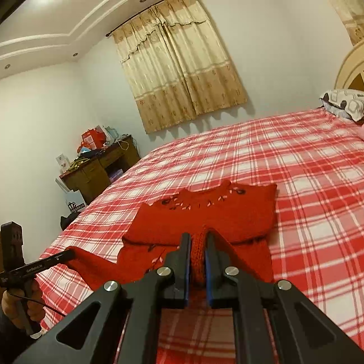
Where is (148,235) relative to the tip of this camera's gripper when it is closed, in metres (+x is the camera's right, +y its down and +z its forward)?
(-0.099, 0.091, 0.293)

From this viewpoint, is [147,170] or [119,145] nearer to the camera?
[147,170]

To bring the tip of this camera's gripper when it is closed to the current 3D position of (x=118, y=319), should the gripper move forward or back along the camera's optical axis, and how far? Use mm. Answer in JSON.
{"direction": "back", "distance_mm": 73}

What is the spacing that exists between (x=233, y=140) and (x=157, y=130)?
1768mm

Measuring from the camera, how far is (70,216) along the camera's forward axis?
1842 millimetres

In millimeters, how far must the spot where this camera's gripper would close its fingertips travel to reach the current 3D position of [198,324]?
175

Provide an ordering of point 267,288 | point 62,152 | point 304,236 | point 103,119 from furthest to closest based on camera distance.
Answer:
point 103,119
point 62,152
point 304,236
point 267,288

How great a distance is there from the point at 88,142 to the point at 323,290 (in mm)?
2839

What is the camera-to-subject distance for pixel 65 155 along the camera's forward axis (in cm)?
206.6

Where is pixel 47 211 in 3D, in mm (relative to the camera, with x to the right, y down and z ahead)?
(-1774, 346, 1722)

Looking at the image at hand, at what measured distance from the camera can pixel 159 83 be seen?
2.108 m

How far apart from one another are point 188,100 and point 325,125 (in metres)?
1.756

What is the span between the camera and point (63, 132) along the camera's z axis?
205.7 centimetres

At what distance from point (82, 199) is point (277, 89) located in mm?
2868

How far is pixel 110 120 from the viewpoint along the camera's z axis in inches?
105.54

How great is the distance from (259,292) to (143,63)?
2687mm

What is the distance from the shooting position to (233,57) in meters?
1.661

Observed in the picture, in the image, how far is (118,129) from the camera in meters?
2.732

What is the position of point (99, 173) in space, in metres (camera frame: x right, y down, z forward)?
(-1.054, -0.120, 2.026)

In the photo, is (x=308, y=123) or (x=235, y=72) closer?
(x=308, y=123)

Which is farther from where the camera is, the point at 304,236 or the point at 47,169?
the point at 47,169

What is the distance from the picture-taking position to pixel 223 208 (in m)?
0.412

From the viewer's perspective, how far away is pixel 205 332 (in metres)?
0.171

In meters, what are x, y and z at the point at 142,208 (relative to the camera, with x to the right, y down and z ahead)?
(-0.127, 0.085, 0.542)

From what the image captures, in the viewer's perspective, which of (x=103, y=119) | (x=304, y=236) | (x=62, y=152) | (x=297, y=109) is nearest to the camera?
(x=304, y=236)

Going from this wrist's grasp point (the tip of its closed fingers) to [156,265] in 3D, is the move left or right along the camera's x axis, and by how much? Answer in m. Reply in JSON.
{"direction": "left", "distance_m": 0.067}

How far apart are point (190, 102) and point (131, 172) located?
4.625 ft
